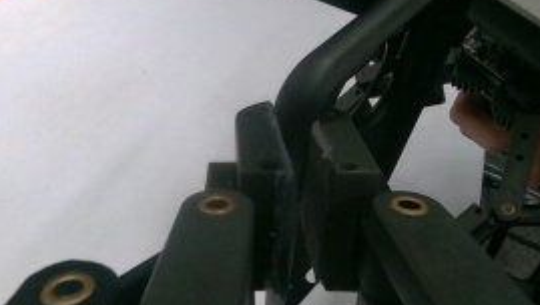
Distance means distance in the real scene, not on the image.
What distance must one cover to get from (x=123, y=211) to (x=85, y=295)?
0.831 feet

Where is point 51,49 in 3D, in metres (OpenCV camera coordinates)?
(-0.203, -0.096, 0.404)

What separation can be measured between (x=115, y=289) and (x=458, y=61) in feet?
0.67

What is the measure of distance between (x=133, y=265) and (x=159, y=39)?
0.26 m

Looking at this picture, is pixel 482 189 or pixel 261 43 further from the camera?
pixel 261 43

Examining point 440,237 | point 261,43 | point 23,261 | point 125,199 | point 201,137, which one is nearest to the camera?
point 440,237

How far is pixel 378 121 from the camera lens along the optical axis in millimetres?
157

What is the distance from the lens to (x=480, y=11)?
198mm

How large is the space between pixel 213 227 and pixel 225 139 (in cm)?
29.9

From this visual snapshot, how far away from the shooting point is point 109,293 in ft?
0.20

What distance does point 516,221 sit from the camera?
18.8 centimetres

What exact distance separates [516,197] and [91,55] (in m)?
0.37

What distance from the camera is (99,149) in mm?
335

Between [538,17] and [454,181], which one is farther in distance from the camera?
[454,181]

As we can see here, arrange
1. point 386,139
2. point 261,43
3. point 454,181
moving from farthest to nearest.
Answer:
1. point 261,43
2. point 454,181
3. point 386,139

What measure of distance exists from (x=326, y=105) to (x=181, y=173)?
0.24 m

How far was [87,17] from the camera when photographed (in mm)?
449

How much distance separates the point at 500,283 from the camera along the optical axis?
6.1 cm

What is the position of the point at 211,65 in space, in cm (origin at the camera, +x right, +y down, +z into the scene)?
(-5.8, -8.6, 43.6)

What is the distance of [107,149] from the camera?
33.7cm

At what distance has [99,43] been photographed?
1.392 feet

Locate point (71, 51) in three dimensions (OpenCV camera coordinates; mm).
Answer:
(-186, -95, 408)

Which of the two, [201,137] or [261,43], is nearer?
[201,137]
